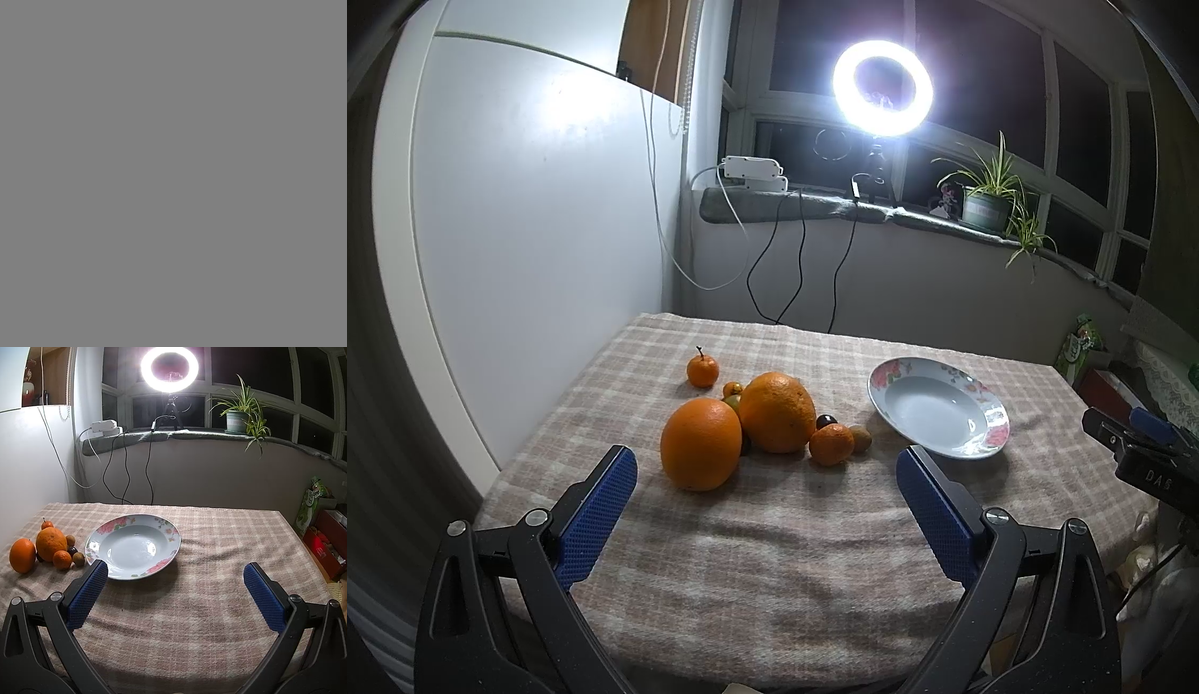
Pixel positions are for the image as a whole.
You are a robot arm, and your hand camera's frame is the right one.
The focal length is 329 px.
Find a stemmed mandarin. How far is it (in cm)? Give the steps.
Location: (702, 370)
Edges: (693, 386), (711, 356)
Size in pixels = sqrt((711 - 693)^2 + (386 - 356)^2) = 35 px
Real size: about 3.9 cm
Distance = focal length * real size / size in pixels = 329 * 3.9 / 35 = 36.7 cm
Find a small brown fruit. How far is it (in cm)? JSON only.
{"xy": [861, 438], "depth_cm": 28.8}
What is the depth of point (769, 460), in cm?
28.1
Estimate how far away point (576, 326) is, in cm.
37.0
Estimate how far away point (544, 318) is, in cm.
30.4
